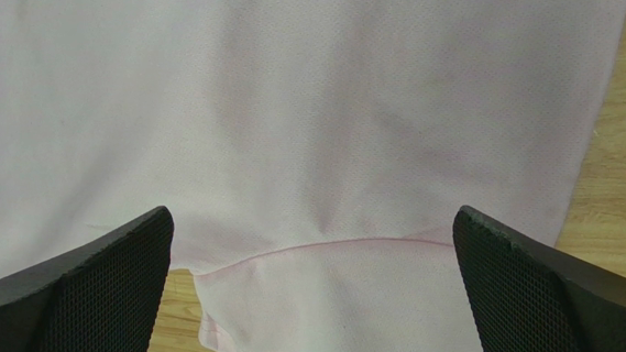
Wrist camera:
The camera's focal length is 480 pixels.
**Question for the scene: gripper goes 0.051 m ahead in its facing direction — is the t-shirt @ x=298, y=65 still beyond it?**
yes

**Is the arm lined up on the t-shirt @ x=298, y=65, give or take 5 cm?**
yes

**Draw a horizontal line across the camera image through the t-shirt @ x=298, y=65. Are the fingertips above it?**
no

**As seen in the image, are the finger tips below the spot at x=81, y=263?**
no

